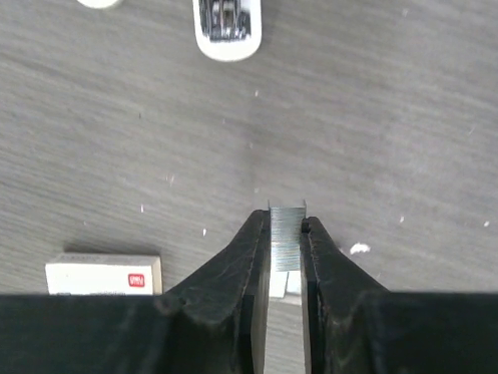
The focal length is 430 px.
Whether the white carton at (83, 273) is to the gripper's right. no
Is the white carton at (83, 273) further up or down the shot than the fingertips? down
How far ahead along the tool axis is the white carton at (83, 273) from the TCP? 19 millimeters
